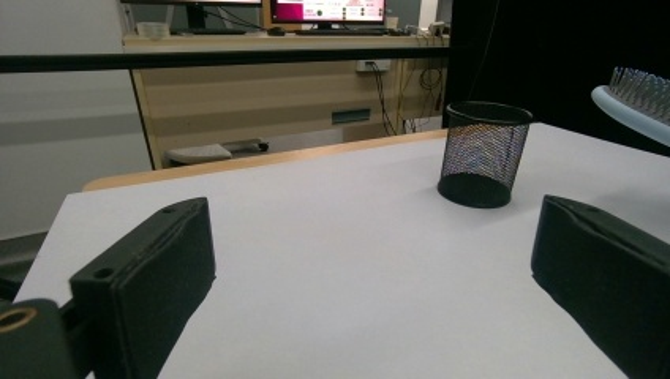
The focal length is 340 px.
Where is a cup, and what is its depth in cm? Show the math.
Location: (489, 125)
Edges: (444, 150), (519, 159)
Size in pixels = sqrt((519 - 444)**2 + (159 - 150)**2) = 76 px
Actual size ~ 7.6 cm
Distance = focal length * actual size / size in pixels = 340 * 7.6 / 76 = 34.0 cm
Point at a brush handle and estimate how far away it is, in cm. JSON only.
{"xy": [636, 120], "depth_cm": 30.6}
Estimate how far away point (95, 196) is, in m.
0.38
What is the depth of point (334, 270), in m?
0.27
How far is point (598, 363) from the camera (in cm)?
20.0
